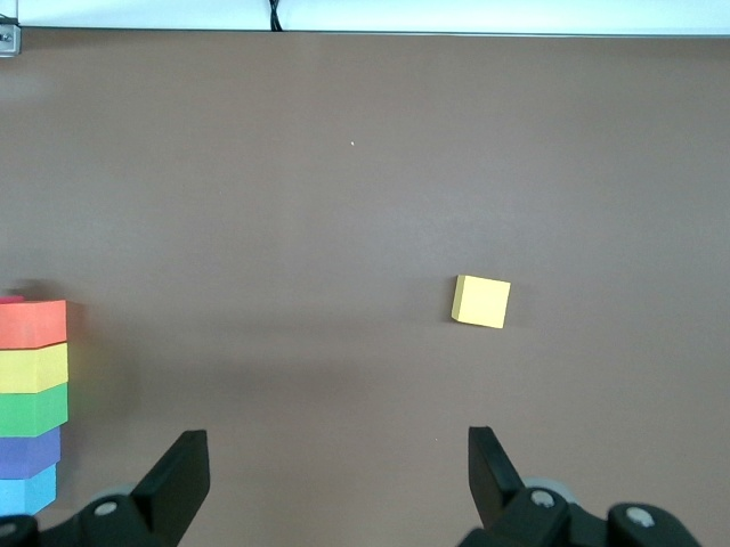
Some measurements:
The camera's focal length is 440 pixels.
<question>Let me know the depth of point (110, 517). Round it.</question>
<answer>Approximately 4in</answer>
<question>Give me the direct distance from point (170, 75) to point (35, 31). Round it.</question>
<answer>Approximately 8in</answer>
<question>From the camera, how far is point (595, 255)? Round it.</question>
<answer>Approximately 25in</answer>
